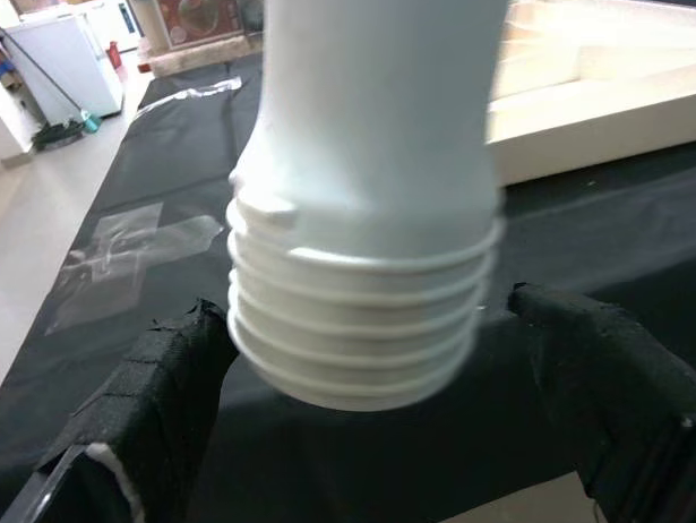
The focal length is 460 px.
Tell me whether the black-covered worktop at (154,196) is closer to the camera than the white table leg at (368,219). no
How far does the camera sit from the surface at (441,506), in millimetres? The range from the camera to the surface at (441,506) is 252 mm.
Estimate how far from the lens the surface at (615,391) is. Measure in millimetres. Along the camera's viewing axis, the surface at (615,391) is 70 mm out.
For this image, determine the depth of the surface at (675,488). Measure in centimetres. The surface at (675,488) sits 6.1 cm from the camera.
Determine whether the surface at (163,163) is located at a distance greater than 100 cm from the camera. no
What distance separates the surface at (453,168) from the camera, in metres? Measured from the camera, the surface at (453,168) is 0.073 m away.
